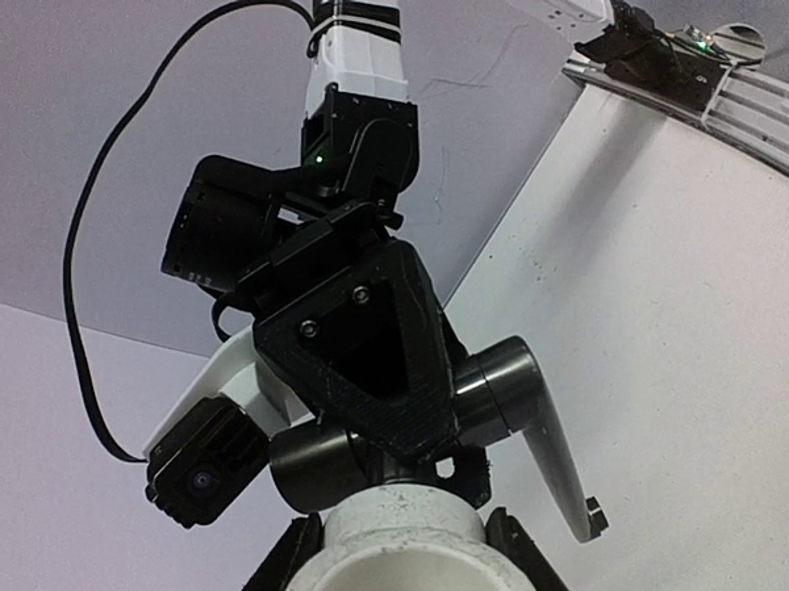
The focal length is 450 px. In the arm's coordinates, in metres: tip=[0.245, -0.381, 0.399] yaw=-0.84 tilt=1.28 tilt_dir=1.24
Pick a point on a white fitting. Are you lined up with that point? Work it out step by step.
White fitting: pixel (404, 564)
Spot straight below the gripper: (411, 533)
Error right in the image ≈ 0.024 m
Error up in the image ≈ -0.006 m
Image right, in the arm's axes = (cos(yaw), sin(yaw)) = (cos(-0.84), sin(-0.84)) = (0.667, -0.745)
Image up, in the arm's axes = (-sin(yaw), cos(yaw)) = (0.745, 0.667)
Move = error right · image right + error up · image up = 0.024 · (0.667, -0.745) + (-0.006) · (0.745, 0.667) = (0.012, -0.022) m
New position = tip + move = (0.245, -0.381) + (0.012, -0.022) = (0.257, -0.403) m
Distance to move = √(0.012² + (-0.022)²) = 0.025 m
Lined up (within 0.02 m)? 0.025 ≥ 0.02, so no
